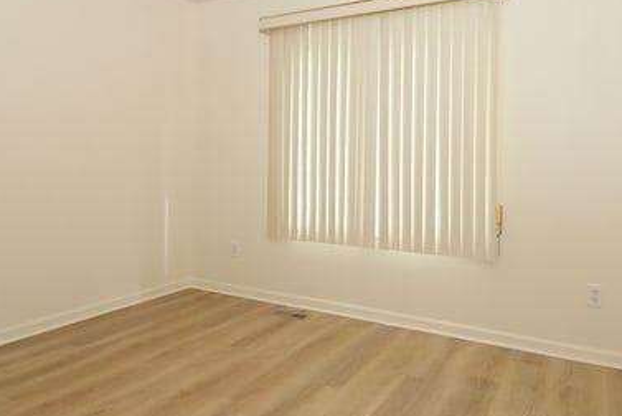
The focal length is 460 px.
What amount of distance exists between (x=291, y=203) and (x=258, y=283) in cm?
77

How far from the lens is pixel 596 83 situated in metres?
2.62

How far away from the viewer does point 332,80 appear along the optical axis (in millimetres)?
3472

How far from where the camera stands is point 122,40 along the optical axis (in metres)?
3.54

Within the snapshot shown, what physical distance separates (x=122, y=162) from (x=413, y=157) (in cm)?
226

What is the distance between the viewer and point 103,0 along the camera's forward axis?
3360 mm

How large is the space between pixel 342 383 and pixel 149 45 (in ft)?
9.96

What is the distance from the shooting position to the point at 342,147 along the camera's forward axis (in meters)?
3.48

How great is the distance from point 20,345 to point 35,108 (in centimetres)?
153

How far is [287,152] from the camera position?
3.74 meters

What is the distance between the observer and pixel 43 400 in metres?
2.29

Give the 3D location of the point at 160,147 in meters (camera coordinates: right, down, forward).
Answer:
(-1.31, -0.54, 3.96)

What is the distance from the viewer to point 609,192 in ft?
8.63

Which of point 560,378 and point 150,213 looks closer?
point 560,378

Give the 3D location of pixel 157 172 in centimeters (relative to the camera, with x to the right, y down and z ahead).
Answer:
(-133, -32, 395)

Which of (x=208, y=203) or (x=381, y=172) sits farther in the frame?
(x=208, y=203)

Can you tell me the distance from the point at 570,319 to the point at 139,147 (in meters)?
3.33

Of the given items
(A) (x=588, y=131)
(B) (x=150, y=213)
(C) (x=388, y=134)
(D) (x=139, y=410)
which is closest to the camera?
(D) (x=139, y=410)

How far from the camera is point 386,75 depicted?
3.22m

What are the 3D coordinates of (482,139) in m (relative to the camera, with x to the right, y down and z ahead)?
(1.10, -0.45, 2.92)

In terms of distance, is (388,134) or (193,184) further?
(193,184)

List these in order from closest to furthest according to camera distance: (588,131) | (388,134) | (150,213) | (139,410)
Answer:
(139,410) → (588,131) → (388,134) → (150,213)

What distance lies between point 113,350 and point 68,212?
108 cm
